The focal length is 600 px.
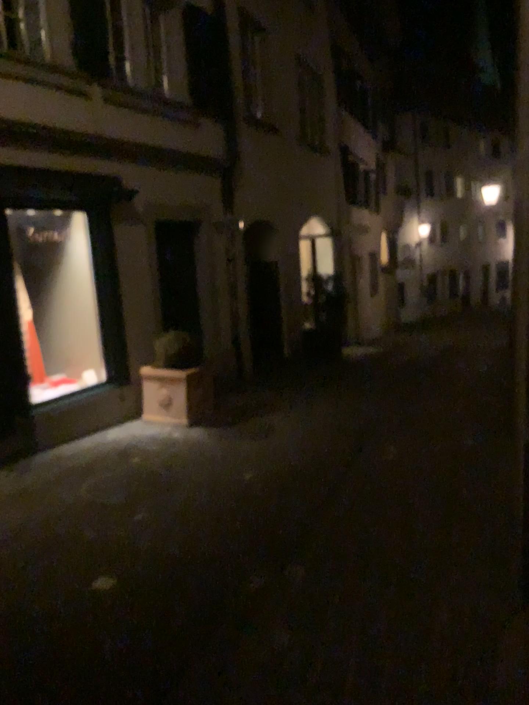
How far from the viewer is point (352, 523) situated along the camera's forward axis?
3.42 m

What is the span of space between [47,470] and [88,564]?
1.63 meters

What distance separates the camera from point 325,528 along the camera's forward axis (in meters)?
3.38

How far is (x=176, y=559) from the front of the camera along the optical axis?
308 cm

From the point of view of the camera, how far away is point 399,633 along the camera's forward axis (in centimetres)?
236

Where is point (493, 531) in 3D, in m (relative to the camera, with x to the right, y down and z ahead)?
(1.21, 0.99, 3.17)

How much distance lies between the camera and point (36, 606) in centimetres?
270

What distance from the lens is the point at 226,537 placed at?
3318 mm

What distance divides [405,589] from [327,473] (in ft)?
5.35

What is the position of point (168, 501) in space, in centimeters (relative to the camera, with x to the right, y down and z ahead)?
(-61, 101, 385)

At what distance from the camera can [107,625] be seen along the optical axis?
2549mm

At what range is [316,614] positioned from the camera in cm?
256

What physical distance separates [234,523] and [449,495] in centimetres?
133

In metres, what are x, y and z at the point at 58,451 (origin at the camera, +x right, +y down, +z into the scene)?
(-1.70, 0.89, 4.98)

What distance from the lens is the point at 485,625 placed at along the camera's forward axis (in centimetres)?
237
